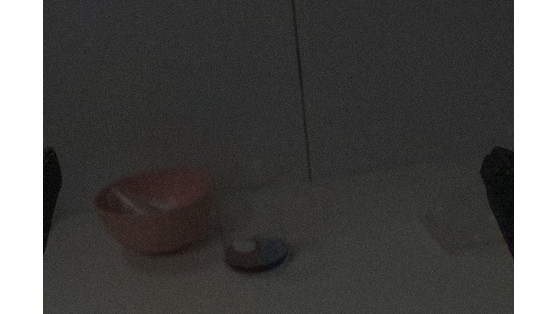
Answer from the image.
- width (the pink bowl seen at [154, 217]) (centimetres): 13
